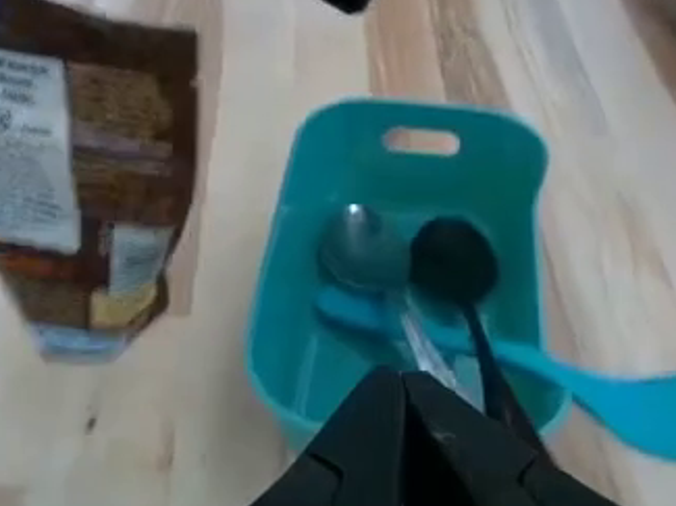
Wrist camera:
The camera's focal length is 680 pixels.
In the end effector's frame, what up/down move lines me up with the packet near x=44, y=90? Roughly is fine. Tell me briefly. Move the gripper 4 centimeters up.
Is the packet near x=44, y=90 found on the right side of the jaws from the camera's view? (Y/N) N.
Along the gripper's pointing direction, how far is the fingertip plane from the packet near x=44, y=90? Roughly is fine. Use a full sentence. In the gripper's forward direction, the gap from the tips to the packet near x=44, y=90 measures 7 centimeters.
